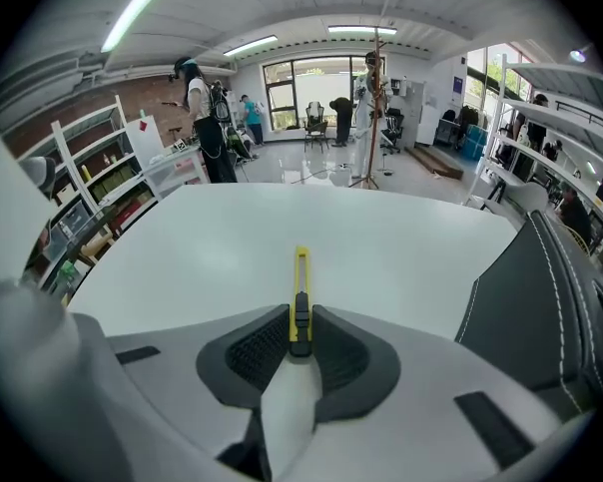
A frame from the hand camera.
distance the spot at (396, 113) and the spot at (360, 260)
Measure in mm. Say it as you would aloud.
four thousand five hundred sixty-six millimetres
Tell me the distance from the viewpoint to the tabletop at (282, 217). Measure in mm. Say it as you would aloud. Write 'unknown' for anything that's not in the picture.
two hundred twelve millimetres
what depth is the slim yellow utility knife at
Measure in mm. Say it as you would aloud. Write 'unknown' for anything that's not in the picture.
one hundred thirty-eight millimetres
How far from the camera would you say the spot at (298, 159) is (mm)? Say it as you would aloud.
two thousand eight hundred five millimetres
